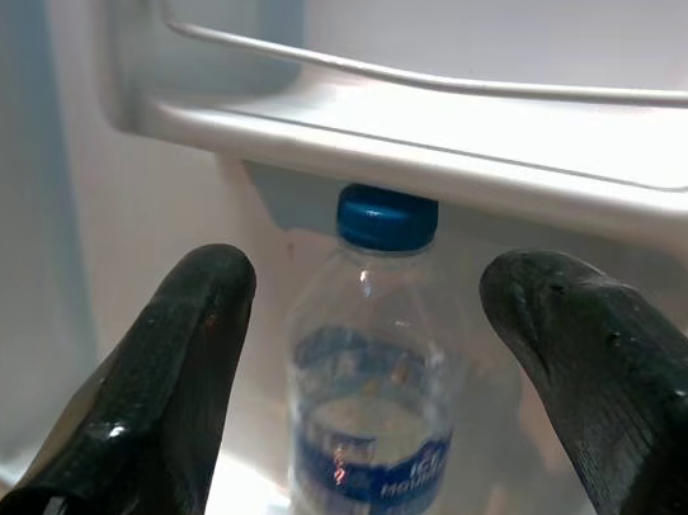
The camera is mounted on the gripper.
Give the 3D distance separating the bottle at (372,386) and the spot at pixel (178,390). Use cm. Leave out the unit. 10.3
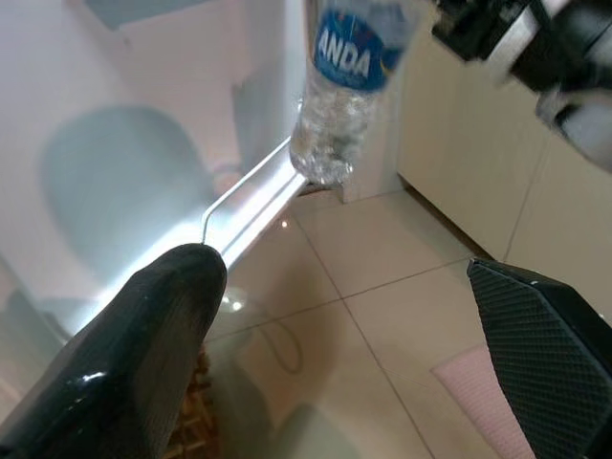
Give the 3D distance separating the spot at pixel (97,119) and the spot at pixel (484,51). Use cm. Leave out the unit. 22.5
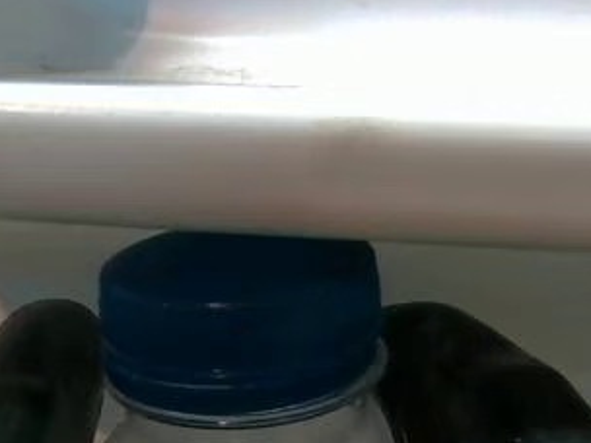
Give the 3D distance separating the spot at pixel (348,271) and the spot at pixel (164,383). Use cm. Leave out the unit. 2.1
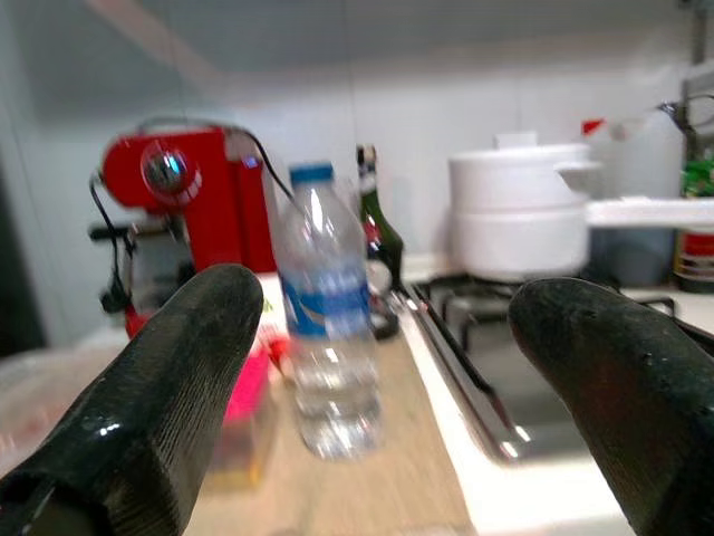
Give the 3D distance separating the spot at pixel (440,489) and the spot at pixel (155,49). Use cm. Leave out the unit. 78.3
